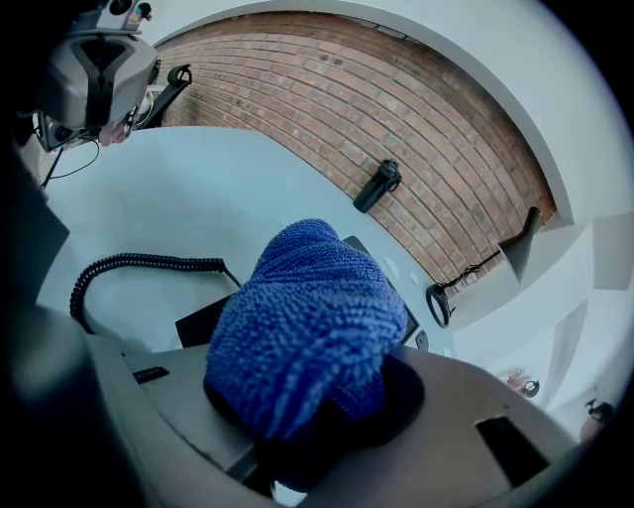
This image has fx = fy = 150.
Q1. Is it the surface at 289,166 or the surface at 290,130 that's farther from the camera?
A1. The surface at 290,130

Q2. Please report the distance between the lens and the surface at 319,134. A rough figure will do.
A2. Roughly 52 cm

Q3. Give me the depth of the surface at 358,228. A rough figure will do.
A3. Roughly 44 cm

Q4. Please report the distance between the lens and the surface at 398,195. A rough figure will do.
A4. Roughly 51 cm

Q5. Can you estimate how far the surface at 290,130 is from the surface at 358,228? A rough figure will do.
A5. Roughly 55 cm

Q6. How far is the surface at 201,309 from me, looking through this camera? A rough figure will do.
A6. Roughly 13 cm

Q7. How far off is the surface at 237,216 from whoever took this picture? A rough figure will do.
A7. Roughly 22 cm

